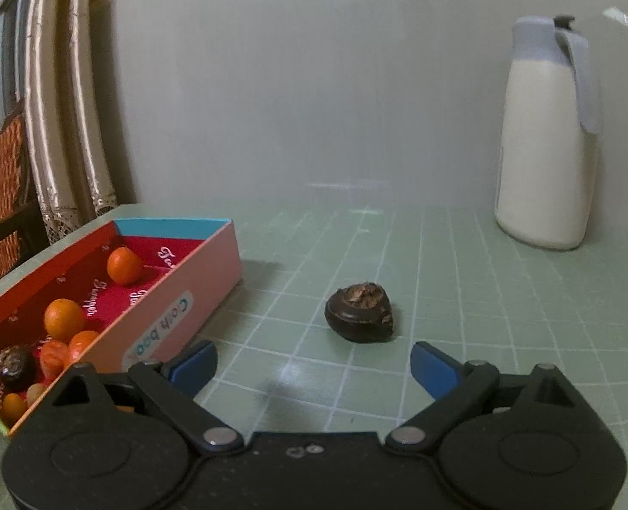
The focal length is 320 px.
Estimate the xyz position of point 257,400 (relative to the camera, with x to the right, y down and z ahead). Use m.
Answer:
(-0.032, 0.082, 0.166)

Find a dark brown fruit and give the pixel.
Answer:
[16,364]

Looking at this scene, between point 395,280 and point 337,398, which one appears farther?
point 395,280

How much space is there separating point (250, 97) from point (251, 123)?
4.5 centimetres

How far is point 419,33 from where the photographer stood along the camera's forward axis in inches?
13.57

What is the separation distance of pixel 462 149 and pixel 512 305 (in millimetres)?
264

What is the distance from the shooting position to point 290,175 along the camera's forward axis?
50.9 centimetres

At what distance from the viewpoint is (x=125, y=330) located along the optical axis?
5.89 inches

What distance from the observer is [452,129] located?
0.390 meters

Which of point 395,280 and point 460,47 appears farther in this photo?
point 460,47

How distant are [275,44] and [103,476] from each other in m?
0.530

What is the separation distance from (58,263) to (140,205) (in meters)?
0.378

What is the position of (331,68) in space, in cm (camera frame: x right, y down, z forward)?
(2.5, -27.4, 41.1)

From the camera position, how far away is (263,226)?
0.398m

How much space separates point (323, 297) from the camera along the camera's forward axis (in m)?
0.253

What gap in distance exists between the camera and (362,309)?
19.7 cm

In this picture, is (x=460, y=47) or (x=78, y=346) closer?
(x=78, y=346)

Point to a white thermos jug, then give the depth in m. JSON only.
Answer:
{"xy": [545, 149], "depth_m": 0.247}

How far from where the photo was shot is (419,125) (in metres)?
0.404
